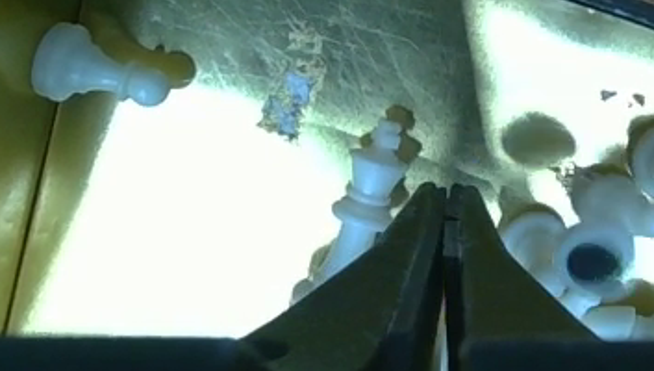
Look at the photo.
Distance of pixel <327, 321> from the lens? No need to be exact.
3 inches
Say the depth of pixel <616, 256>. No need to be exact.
7 inches
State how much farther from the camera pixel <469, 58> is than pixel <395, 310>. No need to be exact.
3 inches
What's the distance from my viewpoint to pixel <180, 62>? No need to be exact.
7 inches
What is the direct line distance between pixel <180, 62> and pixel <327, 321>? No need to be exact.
4 inches
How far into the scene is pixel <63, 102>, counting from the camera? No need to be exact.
7 inches
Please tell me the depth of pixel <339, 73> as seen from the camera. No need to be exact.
7 inches
